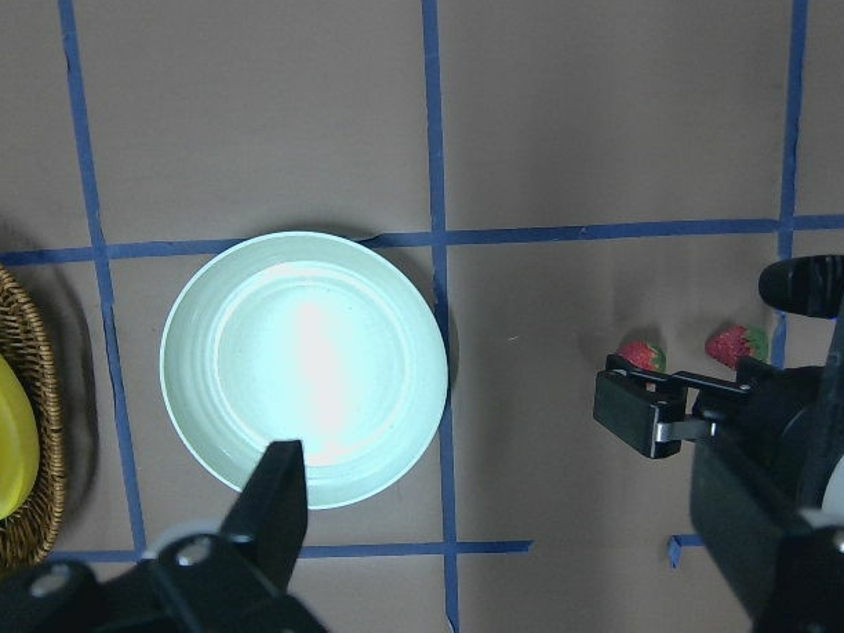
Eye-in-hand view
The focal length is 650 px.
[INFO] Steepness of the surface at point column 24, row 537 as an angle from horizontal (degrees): 34
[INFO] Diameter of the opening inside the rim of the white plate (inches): 7.3
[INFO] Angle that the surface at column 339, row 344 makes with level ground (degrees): 1
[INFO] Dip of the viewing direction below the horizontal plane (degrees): 77
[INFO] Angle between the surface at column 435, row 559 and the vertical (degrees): 90
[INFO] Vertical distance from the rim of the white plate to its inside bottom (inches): 0.7
